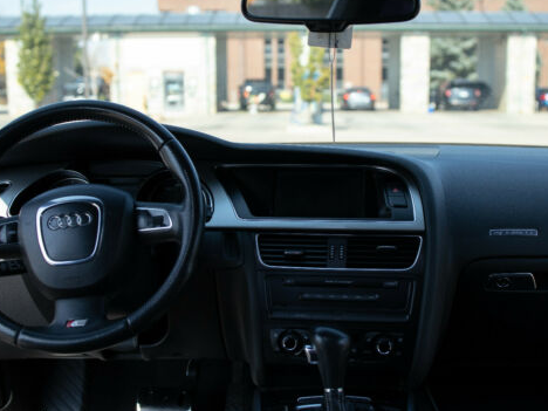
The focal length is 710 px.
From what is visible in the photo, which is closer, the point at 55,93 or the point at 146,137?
the point at 146,137

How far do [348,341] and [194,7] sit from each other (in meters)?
5.72

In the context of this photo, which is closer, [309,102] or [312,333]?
[312,333]

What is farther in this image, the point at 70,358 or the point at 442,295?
the point at 70,358

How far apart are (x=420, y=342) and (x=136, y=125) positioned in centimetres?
136

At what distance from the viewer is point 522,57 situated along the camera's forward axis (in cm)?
1462

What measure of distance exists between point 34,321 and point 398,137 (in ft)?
8.64

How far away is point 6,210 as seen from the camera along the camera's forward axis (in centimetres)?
244

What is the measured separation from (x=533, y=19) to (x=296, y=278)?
364 inches

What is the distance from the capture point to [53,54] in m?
10.3

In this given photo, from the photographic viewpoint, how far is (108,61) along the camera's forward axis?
646 cm

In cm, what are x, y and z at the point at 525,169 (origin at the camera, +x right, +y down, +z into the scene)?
(108, -16, 300)

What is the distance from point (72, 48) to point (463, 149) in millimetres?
8790

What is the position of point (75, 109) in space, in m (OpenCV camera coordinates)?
(-0.57, -0.27, 2.03)

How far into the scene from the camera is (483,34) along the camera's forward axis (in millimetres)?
10280

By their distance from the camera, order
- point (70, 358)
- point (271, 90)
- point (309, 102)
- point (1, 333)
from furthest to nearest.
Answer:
point (271, 90)
point (309, 102)
point (70, 358)
point (1, 333)

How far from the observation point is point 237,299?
269 centimetres

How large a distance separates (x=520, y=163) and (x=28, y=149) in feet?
6.63

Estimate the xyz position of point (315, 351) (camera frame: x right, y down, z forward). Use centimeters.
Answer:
(15, 54, 259)

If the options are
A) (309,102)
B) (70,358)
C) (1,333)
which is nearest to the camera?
(1,333)

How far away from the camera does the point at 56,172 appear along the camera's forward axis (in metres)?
2.55

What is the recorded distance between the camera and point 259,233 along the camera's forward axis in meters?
2.55

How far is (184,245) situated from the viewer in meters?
1.99
